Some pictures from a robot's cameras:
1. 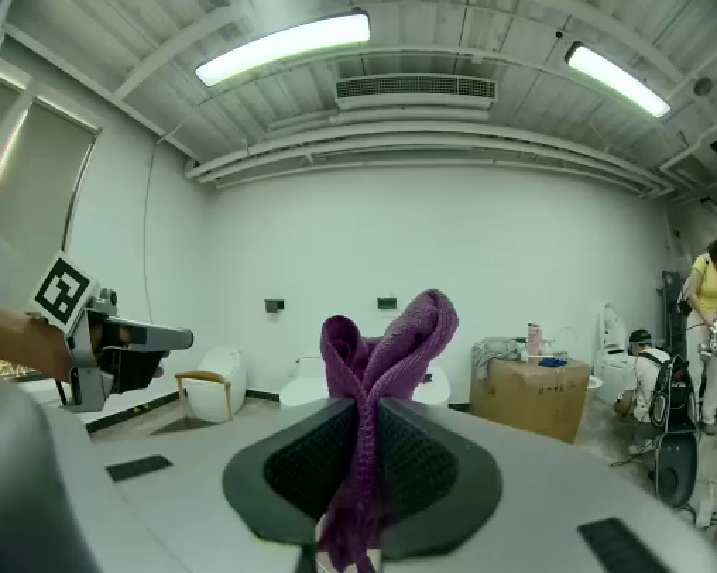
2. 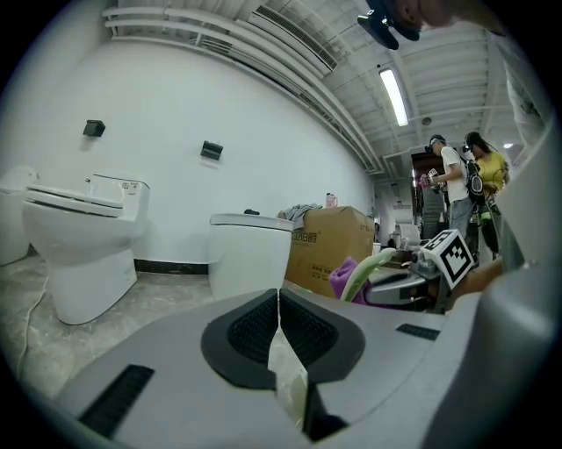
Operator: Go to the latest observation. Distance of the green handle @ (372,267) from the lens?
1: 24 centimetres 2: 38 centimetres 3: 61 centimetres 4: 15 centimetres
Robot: 4: 15 centimetres
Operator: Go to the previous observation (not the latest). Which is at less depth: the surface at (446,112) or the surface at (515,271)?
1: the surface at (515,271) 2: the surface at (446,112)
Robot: 2: the surface at (446,112)
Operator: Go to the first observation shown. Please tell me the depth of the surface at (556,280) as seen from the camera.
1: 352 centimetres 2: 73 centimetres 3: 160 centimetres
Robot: 3: 160 centimetres
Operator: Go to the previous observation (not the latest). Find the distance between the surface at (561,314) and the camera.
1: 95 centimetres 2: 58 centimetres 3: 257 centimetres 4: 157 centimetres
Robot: 4: 157 centimetres
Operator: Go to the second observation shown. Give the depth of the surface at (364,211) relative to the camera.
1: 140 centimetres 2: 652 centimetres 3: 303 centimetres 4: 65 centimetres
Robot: 3: 303 centimetres
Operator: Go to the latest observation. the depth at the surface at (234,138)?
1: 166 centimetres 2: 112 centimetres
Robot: 2: 112 centimetres
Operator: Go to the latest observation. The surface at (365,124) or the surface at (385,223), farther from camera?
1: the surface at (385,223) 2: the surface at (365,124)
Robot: 1: the surface at (385,223)
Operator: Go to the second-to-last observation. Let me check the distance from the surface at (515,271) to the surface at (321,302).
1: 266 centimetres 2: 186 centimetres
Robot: 2: 186 centimetres
